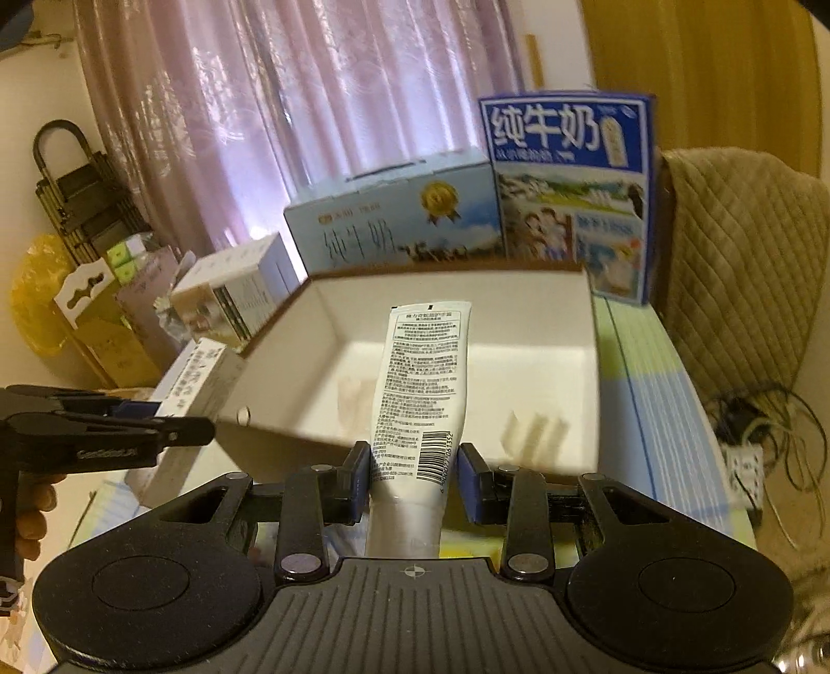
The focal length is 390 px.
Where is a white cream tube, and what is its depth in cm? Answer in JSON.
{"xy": [419, 408], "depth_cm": 15.0}
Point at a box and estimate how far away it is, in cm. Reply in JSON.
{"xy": [433, 209], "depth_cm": 46.4}
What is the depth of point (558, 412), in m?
0.37
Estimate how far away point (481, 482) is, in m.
0.10
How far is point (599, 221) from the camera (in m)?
0.43
